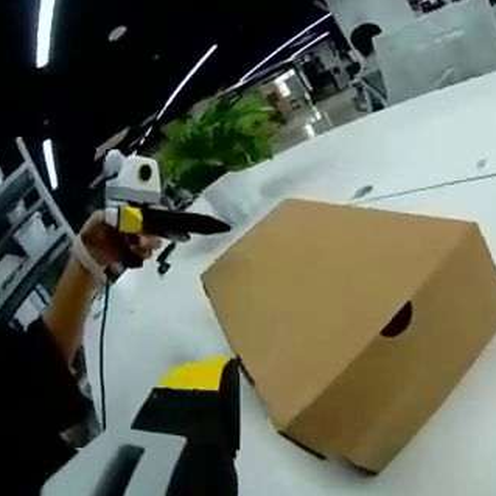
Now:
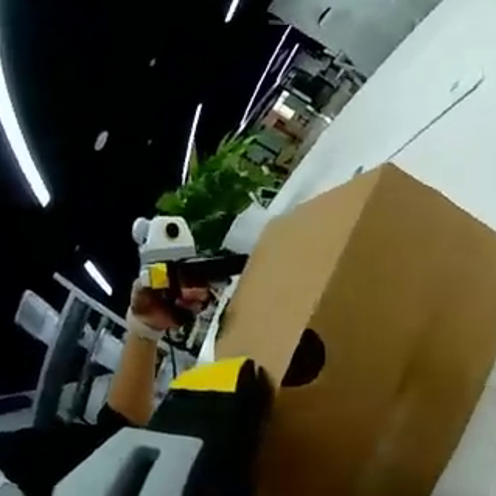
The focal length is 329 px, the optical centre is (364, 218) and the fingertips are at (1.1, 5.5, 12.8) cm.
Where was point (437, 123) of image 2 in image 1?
[458, 185]
